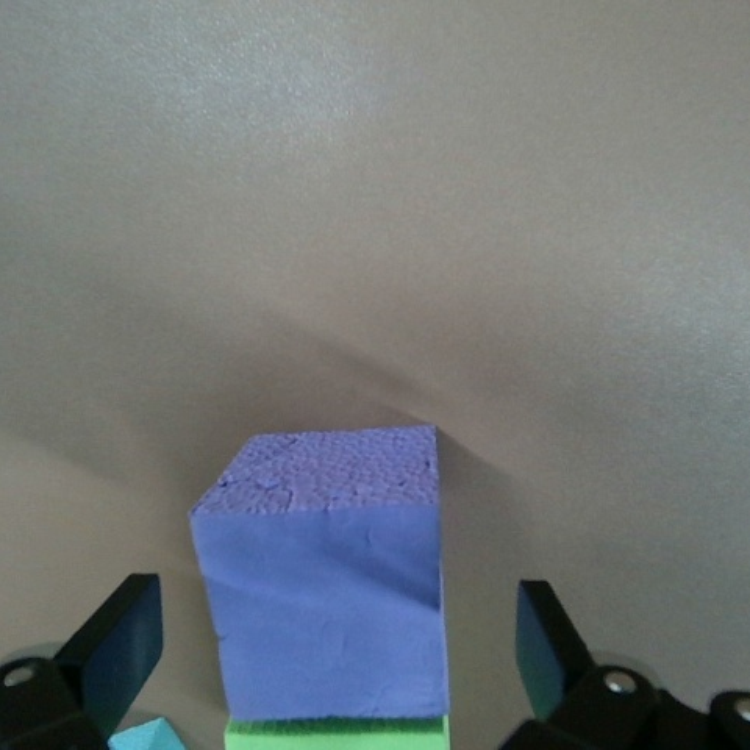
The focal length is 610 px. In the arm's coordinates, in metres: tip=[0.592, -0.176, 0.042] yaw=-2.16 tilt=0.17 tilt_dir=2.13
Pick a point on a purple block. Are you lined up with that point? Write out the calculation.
Purple block: at (325, 578)
Spot straight below the gripper: (340, 610)
Error right in the picture ≈ -0.002 m
Error up in the picture ≈ 0.017 m
Picture right, in the arm's axes = (cos(yaw), sin(yaw)) = (cos(-2.16), sin(-2.16)) = (-0.556, -0.831)
Picture up, in the arm's axes = (-sin(yaw), cos(yaw)) = (0.831, -0.556)
Move = error right × picture right + error up × picture up = -0.002 × (-0.556, -0.831) + 0.017 × (0.831, -0.556) = (0.015, -0.008) m
Goal = tip + move = (0.592, -0.176) + (0.015, -0.008) = (0.607, -0.184) m
Distance to move = √(0.015² + (-0.008)²) = 0.017 m
Lined up (within 0.02 m)? 0.017 < 0.02, so yes
